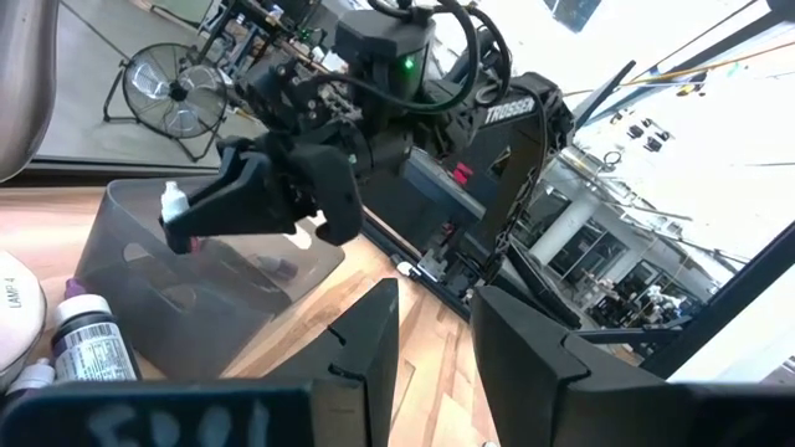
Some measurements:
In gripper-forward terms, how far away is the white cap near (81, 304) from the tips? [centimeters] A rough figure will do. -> 10 centimeters from the fingertips.
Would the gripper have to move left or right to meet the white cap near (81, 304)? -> Left, no doubt.
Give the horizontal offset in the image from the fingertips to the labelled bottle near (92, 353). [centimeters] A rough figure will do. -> It's 17 centimeters to the left.
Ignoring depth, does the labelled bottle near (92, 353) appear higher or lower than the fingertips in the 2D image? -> The labelled bottle near (92, 353) is lower in the 2D image.
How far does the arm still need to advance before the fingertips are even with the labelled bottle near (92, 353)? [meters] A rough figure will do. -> 0.07 meters or so.
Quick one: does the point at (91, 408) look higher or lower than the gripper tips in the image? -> In the image, the point at (91, 408) appears lower than the gripper tips.
